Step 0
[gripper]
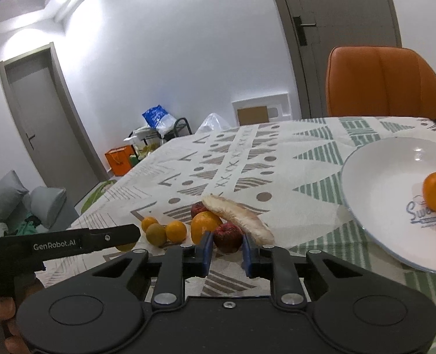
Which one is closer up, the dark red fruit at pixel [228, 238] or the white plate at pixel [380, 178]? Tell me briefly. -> The dark red fruit, by the look of it.
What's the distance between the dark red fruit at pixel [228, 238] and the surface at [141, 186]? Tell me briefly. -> They're about 12.3 inches apart.
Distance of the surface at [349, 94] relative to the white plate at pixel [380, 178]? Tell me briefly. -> 17.3 inches or so.
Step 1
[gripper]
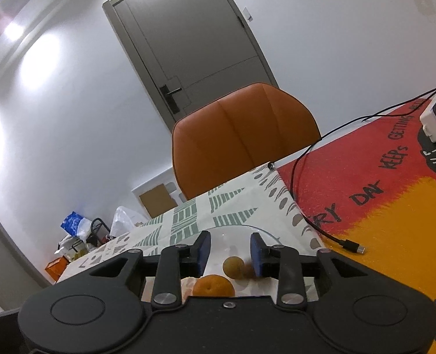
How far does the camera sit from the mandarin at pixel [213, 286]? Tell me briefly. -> Somewhere near 7.4 inches.
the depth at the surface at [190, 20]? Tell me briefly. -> The camera is 51.2 inches from the surface at [190, 20].
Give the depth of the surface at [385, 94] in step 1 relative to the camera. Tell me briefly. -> The depth is 21.3 inches.
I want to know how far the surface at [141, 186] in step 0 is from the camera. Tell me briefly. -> Around 15.6 inches.
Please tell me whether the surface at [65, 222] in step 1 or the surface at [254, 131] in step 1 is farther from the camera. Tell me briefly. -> The surface at [65, 222] in step 1, it's more distant.
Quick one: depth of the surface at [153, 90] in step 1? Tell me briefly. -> Around 57.9 inches.
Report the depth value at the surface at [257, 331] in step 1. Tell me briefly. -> 1.7 inches.
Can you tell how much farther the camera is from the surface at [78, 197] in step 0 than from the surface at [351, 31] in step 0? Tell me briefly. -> 51.4 inches more distance.
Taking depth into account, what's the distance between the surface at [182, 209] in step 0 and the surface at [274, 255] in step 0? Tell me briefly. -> My estimate is 8.1 inches.
